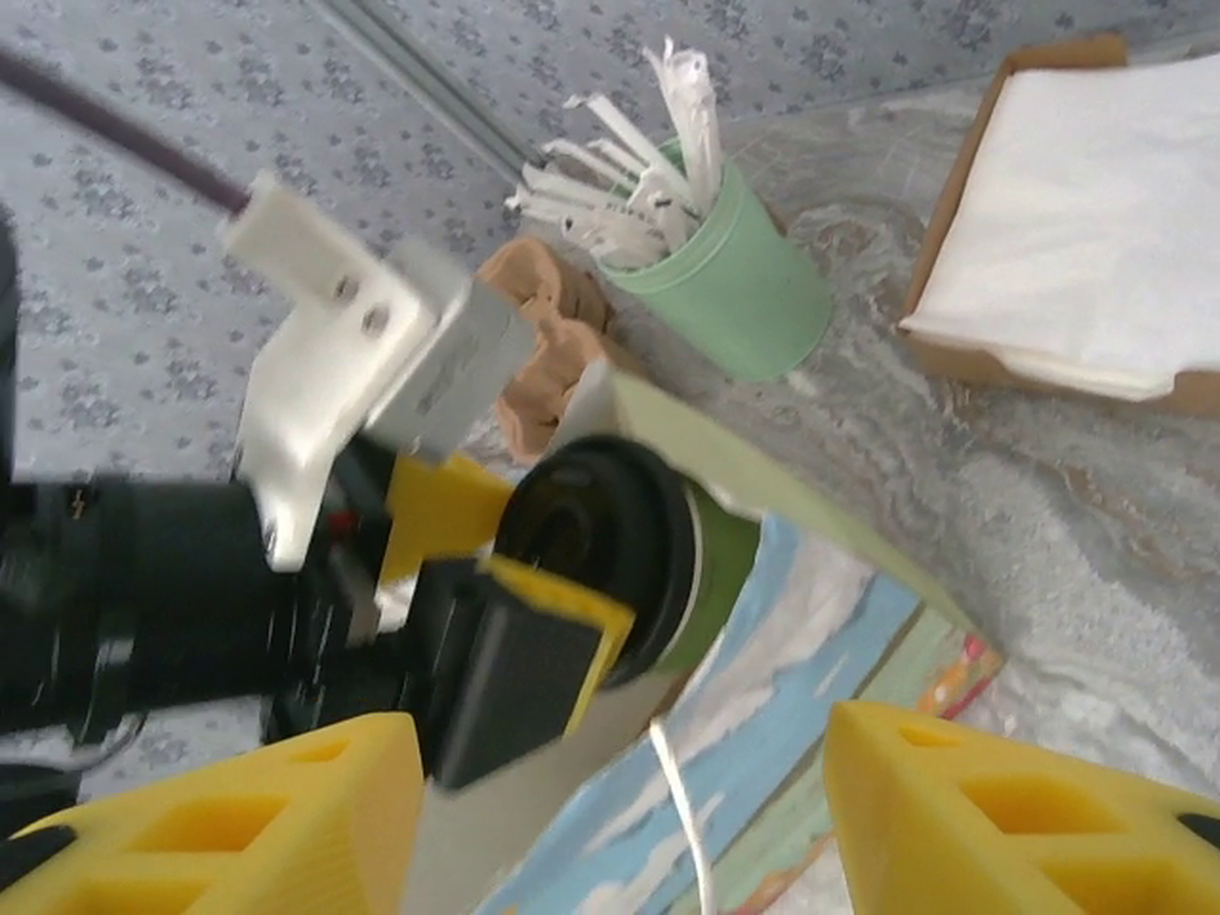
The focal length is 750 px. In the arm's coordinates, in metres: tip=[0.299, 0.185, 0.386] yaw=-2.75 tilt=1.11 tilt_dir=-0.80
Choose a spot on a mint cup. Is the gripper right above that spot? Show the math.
Mint cup: at (738, 290)
Where the gripper would land: (1092, 851)
Error right in the picture: about -0.091 m
Error up in the picture: about 0.328 m
Picture right, in the arm's axes = (cos(yaw), sin(yaw)) = (cos(-2.75), sin(-2.75)) = (-0.924, -0.382)
Picture up, in the arm's axes = (-sin(yaw), cos(yaw)) = (0.382, -0.924)
Move = error right * picture right + error up * picture up = -0.091 * (-0.924, -0.382) + 0.328 * (0.382, -0.924) = (0.209, -0.268) m
Target = tip + move = (0.299, 0.185) + (0.209, -0.268) = (0.508, -0.083) m
Length of the move = sqrt(0.209^2 + (-0.268)^2) = 0.340 m
Lined up (within 0.02 m)? 0.340 >= 0.02, so no
